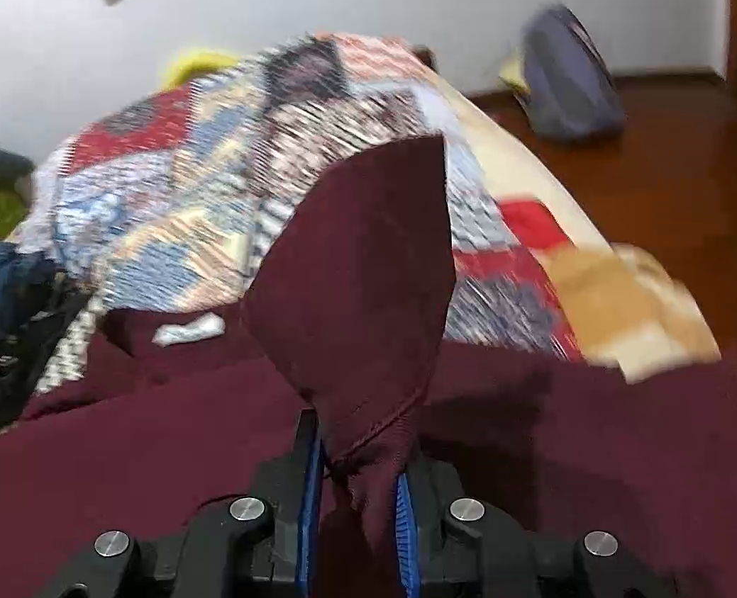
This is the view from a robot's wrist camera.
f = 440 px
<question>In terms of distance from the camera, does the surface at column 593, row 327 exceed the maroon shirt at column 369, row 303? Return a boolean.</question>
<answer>True</answer>
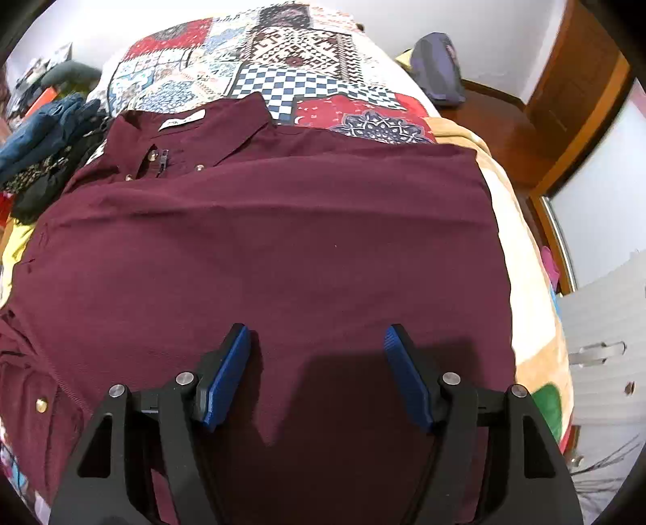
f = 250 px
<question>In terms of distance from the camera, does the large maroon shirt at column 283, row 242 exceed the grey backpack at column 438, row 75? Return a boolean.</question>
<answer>False</answer>
